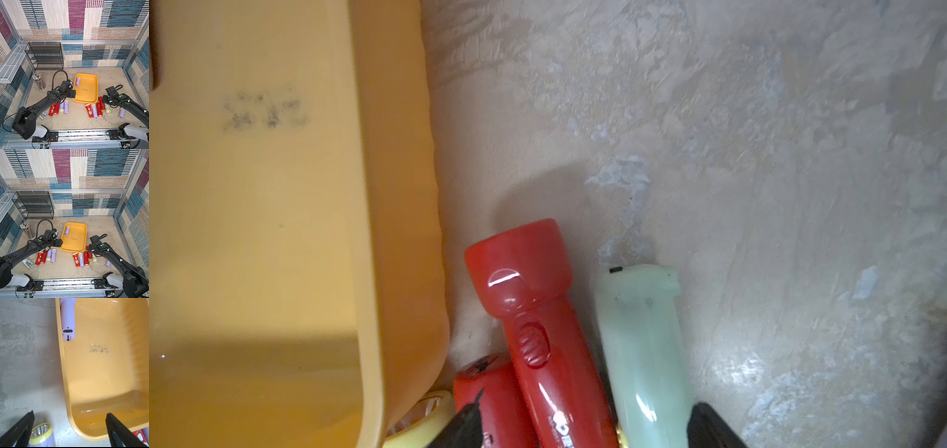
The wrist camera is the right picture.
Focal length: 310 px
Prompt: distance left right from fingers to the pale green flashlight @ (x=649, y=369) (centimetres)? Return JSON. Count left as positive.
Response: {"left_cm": -2.6}

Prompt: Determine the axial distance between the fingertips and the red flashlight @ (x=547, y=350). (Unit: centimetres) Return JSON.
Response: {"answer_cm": 4.0}

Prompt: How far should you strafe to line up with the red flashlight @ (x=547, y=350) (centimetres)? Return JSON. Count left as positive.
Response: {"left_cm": 1.8}

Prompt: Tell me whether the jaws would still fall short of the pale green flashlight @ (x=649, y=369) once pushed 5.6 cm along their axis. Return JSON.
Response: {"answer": false}

